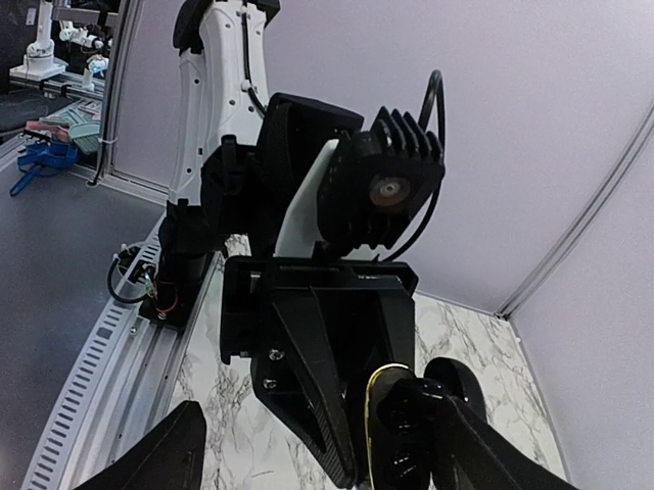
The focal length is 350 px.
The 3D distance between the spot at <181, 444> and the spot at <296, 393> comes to 3.4 inches.
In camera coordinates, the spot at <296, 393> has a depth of 6.2 inches.
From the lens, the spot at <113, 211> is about 21.9 inches away.
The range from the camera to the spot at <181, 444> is 3.0 inches.
